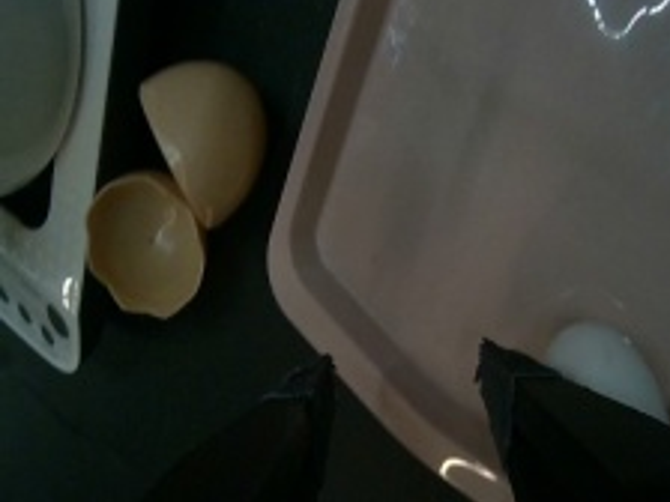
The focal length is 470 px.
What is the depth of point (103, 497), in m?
0.255
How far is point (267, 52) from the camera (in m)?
0.170
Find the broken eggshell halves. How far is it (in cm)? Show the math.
Pixel: (157, 180)
Edge pixels: (88, 245), (204, 245)
Apparent size = 204 - 88 = 116 px
Actual size ≈ 4.4 cm
Depth = focal length * actual size / apparent size = 470 * 4.4 / 116 = 17.8 cm
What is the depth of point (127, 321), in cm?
22.3
